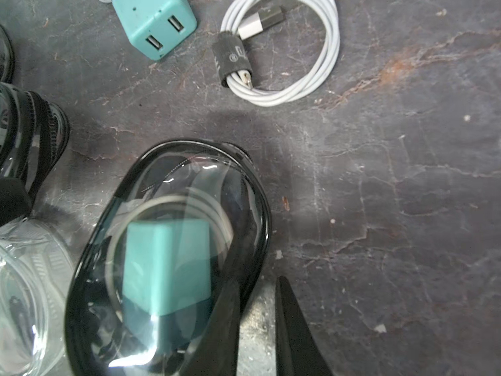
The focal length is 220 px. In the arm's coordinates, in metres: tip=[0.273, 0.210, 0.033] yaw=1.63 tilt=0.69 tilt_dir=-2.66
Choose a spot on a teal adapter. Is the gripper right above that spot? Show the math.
Teal adapter: pixel (152, 7)
Where the gripper would land: (269, 281)
Error right in the picture: about -0.063 m
Error up in the picture: about 0.144 m
Picture right, in the arm's axes = (cos(yaw), sin(yaw)) = (cos(1.63), sin(1.63)) = (-0.059, 0.998)
Picture up, in the arm's axes = (-sin(yaw), cos(yaw)) = (-0.998, -0.059)
Move = error right * picture right + error up * picture up = -0.063 * (-0.059, 0.998) + 0.144 * (-0.998, -0.059) = (-0.140, -0.071) m
Goal = tip + move = (0.273, 0.210) + (-0.140, -0.071) = (0.133, 0.139) m
Length of the move = sqrt((-0.140)^2 + (-0.071)^2) = 0.157 m
Lined up (within 0.02 m)? 0.157 >= 0.02, so no
